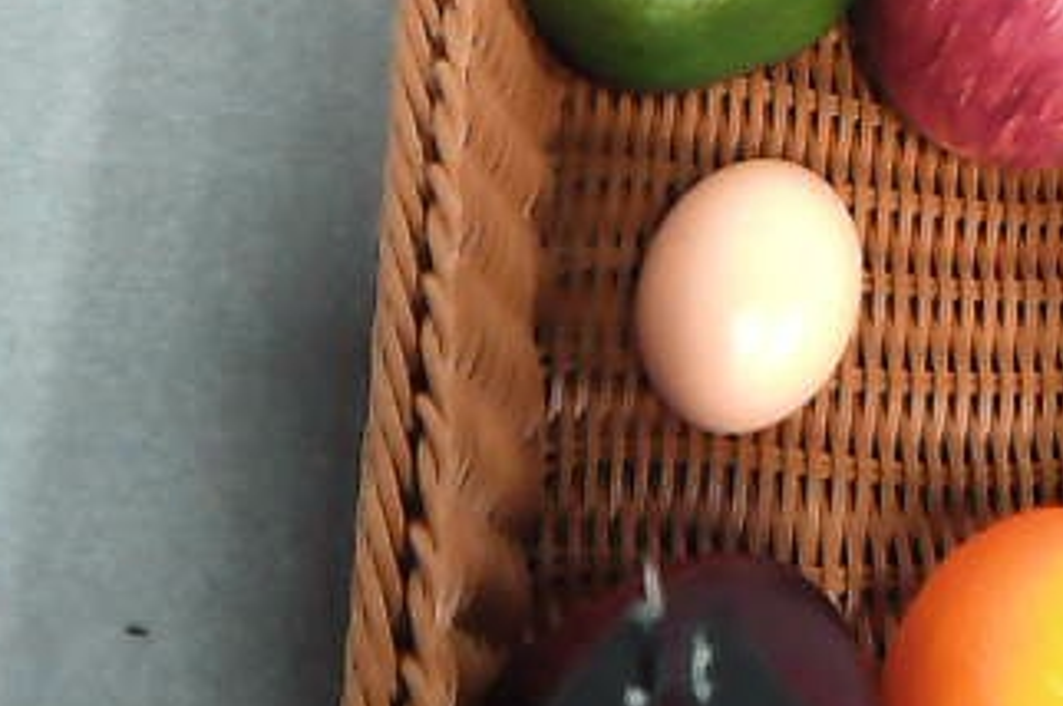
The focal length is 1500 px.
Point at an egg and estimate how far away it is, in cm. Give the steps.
Pixel: (751, 282)
Edge pixels: (747, 163), (747, 430)
Size in the image = 430 - 163 = 267 px
True size: about 5.4 cm
Distance = focal length * true size / size in the image = 1500 * 5.4 / 267 = 30.3 cm
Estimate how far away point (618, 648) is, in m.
0.118
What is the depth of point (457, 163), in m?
0.263
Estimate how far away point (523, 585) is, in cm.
28.3
